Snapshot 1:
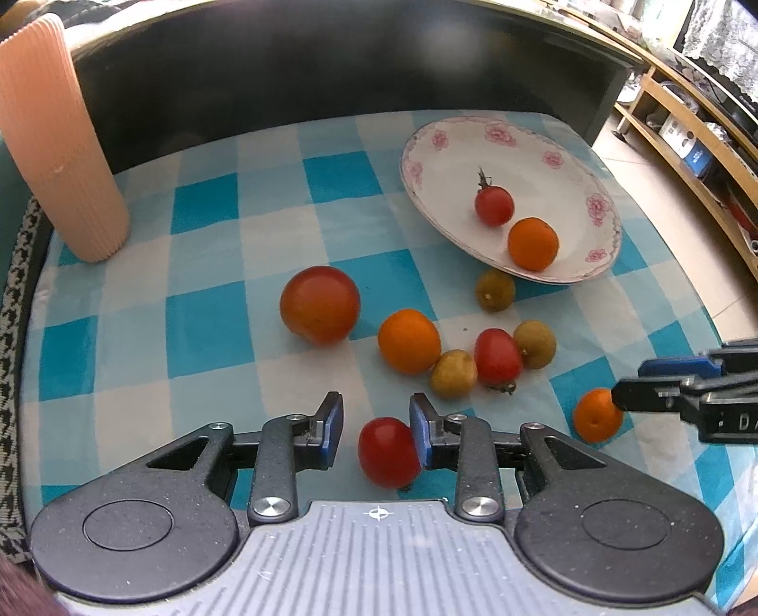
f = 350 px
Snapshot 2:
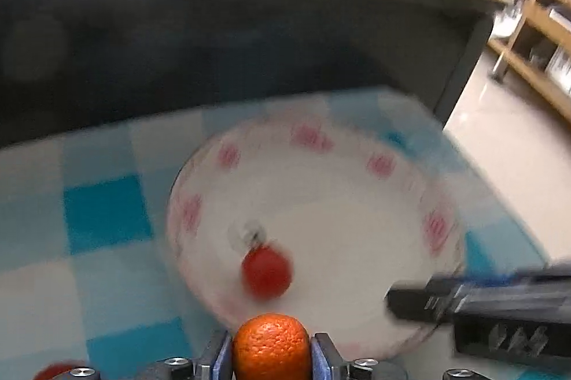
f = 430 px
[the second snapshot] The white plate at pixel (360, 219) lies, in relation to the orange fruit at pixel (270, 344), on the right side of it in the image.
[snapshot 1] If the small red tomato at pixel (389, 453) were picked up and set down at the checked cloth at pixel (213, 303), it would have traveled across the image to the left.
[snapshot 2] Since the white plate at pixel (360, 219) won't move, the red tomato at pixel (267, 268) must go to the right in the image to meet it.
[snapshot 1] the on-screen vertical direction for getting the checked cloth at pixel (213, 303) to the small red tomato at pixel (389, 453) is down
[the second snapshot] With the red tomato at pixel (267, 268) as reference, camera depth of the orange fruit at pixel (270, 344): closer.
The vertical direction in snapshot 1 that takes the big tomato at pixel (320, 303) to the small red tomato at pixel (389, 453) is down.
